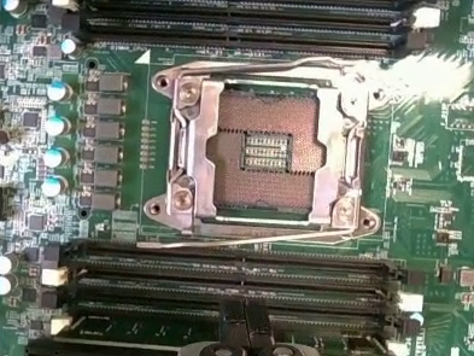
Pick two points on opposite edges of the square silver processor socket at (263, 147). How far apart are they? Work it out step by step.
True size ≈ 8.2 cm
Edges: (169, 144), (362, 151)
Size in pixels = √((362 − 169)² + (151 − 144)²) = 193 px
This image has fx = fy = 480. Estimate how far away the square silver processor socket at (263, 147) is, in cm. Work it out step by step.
Depth = focal length × true size / size in pixels = 480 × 8.2 / 193 = 20.4 cm
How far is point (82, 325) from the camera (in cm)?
19.6
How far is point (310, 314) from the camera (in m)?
0.21
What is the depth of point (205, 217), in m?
0.21
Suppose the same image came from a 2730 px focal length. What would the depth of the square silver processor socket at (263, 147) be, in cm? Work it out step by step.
Depth = focal length × true size / size in pixels = 2730 × 8.2 / 193 = 116.0 cm
